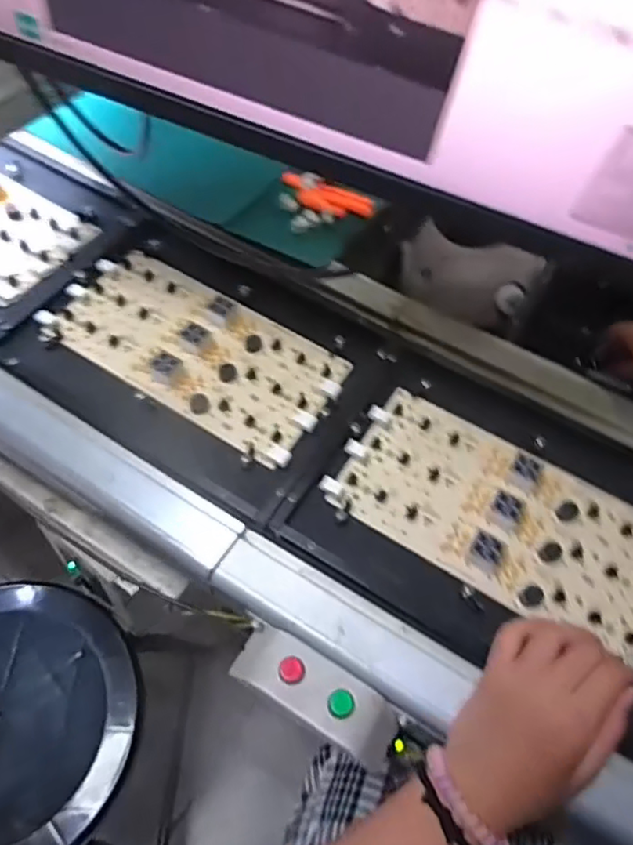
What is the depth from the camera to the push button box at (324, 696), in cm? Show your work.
Opposite edges: (245, 644), (390, 743)
Actual size across the view ≈ 12.0 cm
Size in pixels = √((390 - 245)² + (743 - 644)²) = 176 px
Focal length ≈ 600 px
Distance = focal length · actual size / size in pixels = 600 · 12.0 / 176 = 40.9 cm
